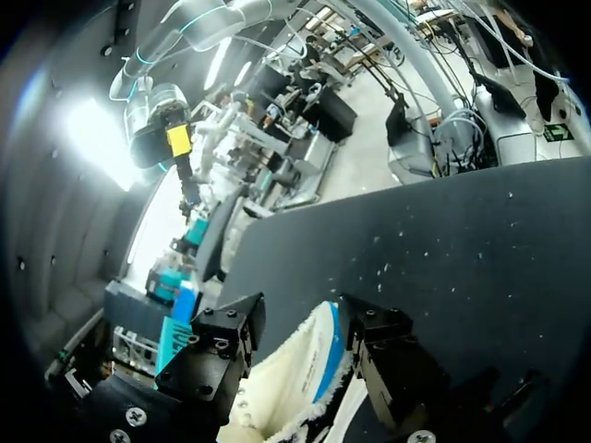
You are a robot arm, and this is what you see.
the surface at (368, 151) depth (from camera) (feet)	5.0
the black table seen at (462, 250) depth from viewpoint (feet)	0.4
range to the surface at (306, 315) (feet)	0.8
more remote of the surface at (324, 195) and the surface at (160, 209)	surface at (160, 209)
